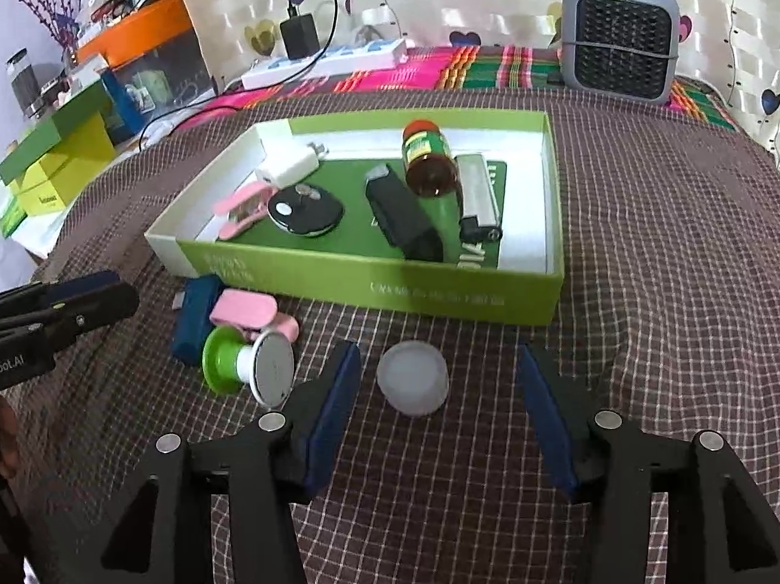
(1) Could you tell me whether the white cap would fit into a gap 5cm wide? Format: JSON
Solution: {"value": true}
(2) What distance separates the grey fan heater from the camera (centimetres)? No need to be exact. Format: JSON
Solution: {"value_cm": 27}
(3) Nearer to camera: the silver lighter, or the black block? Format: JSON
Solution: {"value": "black block"}
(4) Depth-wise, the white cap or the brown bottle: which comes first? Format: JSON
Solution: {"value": "white cap"}
